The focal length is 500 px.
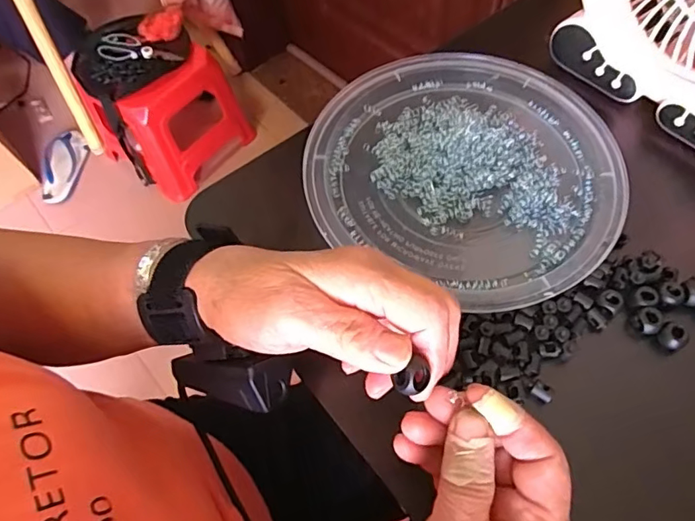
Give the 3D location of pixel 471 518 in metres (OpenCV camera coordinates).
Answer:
(0.050, 0.105, 0.199)

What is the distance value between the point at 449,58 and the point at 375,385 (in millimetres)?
308

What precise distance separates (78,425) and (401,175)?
0.857 ft

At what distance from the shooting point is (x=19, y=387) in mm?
228

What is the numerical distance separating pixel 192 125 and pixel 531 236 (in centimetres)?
133.5

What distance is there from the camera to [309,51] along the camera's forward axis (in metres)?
1.537

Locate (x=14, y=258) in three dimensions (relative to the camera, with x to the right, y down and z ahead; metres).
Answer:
(-0.190, -0.001, 0.296)

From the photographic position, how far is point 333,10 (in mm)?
1319

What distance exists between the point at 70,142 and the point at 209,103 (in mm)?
397

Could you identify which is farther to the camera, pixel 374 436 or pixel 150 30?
pixel 150 30

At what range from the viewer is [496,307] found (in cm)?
32.3

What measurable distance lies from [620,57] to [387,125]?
0.656ft

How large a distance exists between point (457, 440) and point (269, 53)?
1.583 m

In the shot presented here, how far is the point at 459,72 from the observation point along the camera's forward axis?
1.407 ft

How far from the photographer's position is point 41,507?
0.671 feet

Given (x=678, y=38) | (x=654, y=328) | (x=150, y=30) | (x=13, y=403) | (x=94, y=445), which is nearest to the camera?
(x=13, y=403)

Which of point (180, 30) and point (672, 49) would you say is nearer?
point (672, 49)

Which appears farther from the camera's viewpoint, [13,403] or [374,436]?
[374,436]

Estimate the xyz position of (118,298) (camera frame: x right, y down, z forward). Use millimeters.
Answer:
(-117, 20, 262)

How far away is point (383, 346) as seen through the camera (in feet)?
0.692

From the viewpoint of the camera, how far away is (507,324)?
0.320 meters

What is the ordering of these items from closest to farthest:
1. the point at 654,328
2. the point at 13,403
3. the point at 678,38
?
the point at 13,403, the point at 654,328, the point at 678,38

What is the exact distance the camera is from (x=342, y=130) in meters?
0.406
